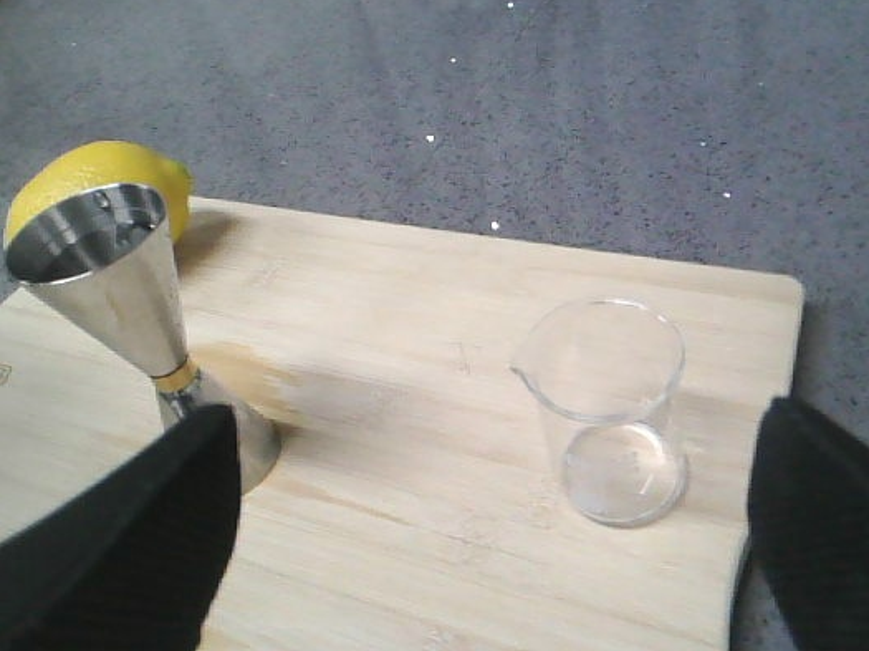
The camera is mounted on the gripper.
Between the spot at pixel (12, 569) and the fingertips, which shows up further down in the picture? In the picture, the spot at pixel (12, 569) appears further down.
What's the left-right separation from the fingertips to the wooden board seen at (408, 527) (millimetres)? Probably 34 millimetres left.
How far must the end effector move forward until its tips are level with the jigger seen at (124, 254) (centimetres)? Looks like 12.9 centimetres.
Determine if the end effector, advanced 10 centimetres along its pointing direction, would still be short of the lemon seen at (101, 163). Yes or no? yes
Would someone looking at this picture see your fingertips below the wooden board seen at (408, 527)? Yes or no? No.
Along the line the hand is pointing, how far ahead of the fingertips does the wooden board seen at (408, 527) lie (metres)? Roughly 0.133 metres ahead of the tips.
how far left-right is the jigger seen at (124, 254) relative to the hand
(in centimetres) 11.3 centimetres left, more or less.
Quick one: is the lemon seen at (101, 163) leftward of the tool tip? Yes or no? yes
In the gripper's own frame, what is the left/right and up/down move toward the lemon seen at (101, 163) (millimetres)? Shift 189 millimetres left and 32 millimetres down.
